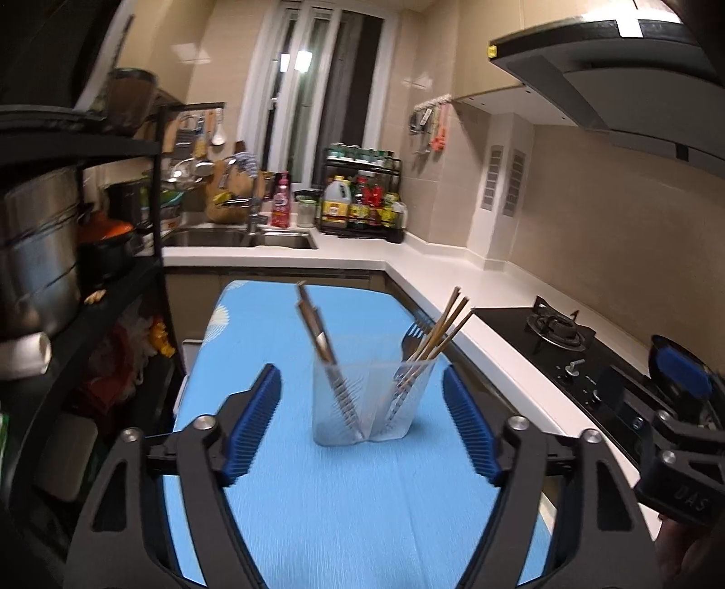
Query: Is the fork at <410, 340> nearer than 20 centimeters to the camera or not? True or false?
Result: False.
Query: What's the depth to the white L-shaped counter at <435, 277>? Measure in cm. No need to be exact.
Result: Maybe 94 centimeters.
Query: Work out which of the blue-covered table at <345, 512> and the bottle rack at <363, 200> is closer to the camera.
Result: That would be the blue-covered table.
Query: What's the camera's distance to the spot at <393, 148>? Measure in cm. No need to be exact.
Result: Somewhere near 140 centimeters.
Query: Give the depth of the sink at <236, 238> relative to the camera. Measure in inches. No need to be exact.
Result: That's 47 inches.
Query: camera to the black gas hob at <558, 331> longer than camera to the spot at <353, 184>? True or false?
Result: False.
